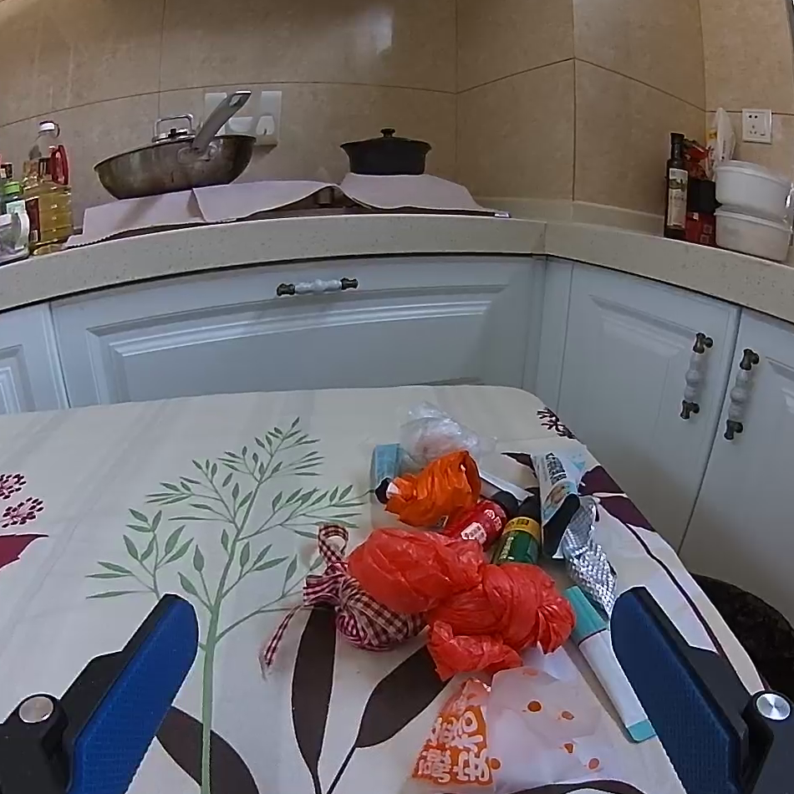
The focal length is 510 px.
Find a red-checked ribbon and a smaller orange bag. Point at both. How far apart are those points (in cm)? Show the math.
Red-checked ribbon: pixel (369, 625), depth ≈ 21.1 cm
Smaller orange bag: pixel (425, 496), depth ≈ 29.2 cm
Gap in the image plane ≈ 5.7 cm
Depth gap = 29.2 − 21.1 = 8.1 cm
Distance = √(gap in the image plane² + depth gap²) = √(5.7² + 8.1²) = 9.9 cm
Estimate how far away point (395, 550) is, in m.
0.20
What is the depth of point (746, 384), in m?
0.51
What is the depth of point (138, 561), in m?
0.28
